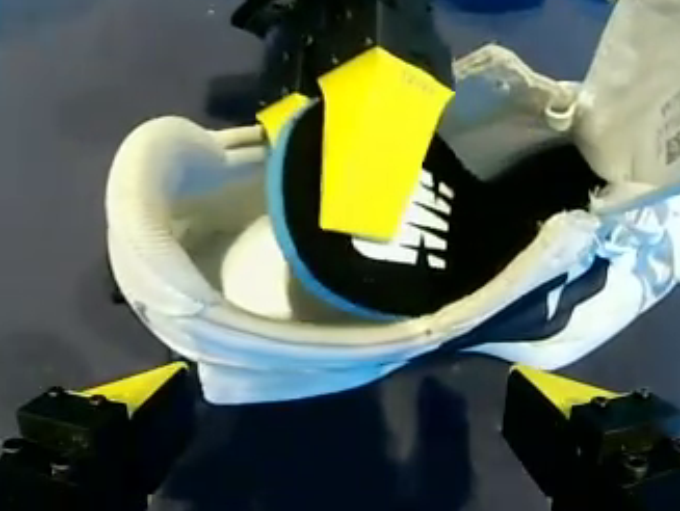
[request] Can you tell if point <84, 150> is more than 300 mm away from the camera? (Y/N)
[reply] N
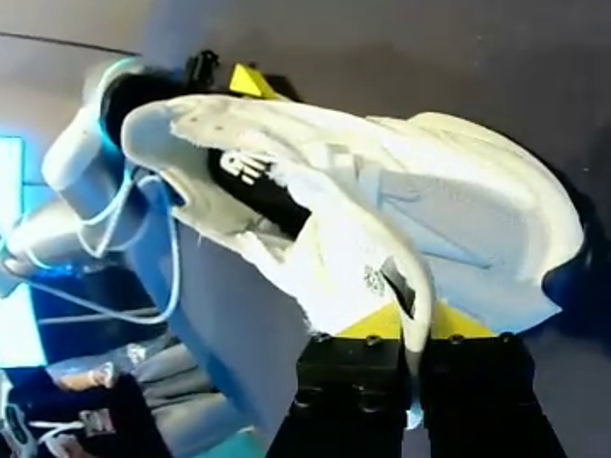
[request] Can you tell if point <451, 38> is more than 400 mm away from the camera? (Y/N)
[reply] N
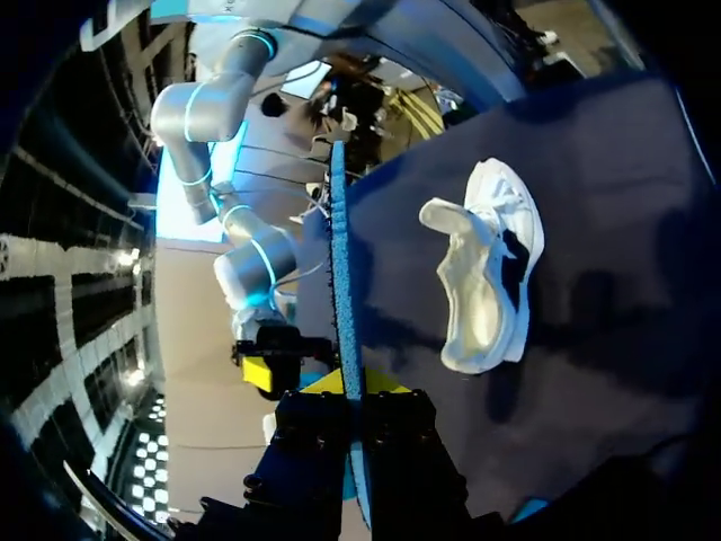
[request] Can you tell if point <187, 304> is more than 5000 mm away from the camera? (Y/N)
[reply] N
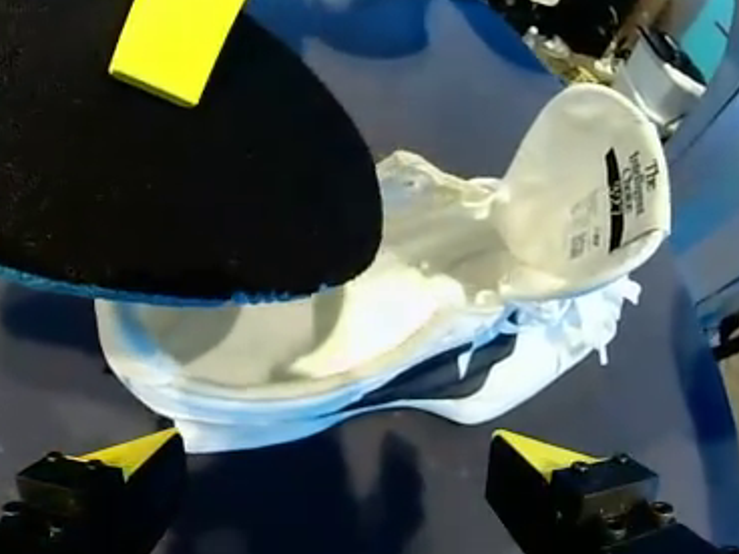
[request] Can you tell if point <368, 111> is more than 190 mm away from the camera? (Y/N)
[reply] Y
